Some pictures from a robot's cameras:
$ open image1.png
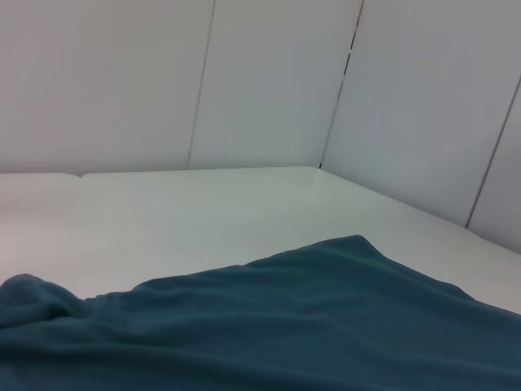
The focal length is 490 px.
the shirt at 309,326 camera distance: 47.4 centimetres
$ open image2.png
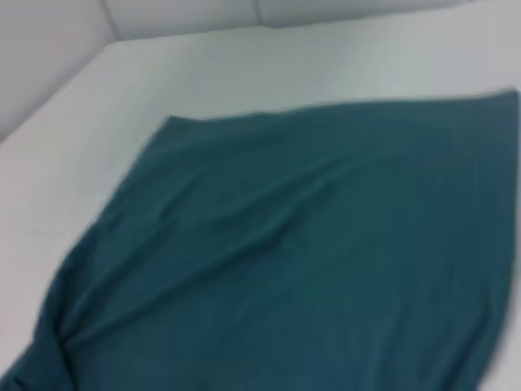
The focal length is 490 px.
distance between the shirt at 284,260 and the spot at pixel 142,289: 16.1 centimetres
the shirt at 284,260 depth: 51.4 centimetres
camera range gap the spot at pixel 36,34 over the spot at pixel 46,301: 48.3 centimetres
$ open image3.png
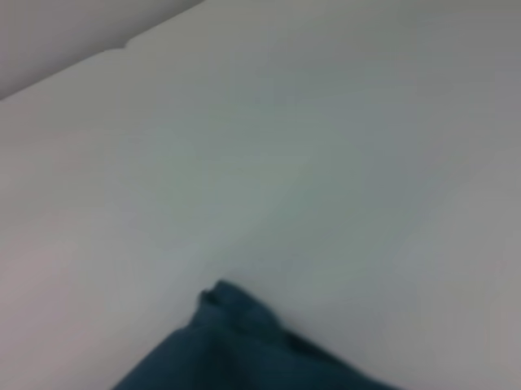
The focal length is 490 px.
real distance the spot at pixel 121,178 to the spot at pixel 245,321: 20.2 centimetres
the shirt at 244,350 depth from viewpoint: 25.7 centimetres
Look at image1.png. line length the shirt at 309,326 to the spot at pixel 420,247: 38.1 centimetres
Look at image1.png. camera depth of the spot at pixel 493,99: 91.0 centimetres
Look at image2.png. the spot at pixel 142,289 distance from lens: 54.1 centimetres
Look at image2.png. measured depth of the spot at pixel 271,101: 77.8 centimetres
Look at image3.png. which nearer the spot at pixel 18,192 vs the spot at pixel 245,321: the spot at pixel 245,321
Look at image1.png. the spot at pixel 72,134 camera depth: 78.4 centimetres
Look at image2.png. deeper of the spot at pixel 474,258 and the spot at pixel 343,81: the spot at pixel 343,81
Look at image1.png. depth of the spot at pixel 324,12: 105.0 centimetres
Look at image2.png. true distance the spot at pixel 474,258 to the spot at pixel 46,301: 43.8 centimetres
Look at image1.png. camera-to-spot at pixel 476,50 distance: 93.0 centimetres
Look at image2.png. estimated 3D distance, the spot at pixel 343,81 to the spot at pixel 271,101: 11.5 centimetres
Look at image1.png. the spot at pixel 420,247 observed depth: 79.2 centimetres
